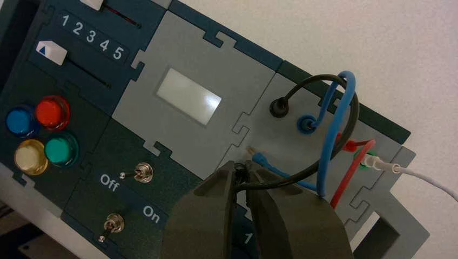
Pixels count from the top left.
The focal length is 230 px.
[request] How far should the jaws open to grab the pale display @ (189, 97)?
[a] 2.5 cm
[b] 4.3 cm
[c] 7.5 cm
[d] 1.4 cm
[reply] a
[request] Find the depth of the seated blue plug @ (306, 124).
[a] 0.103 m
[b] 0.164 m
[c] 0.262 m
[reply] b
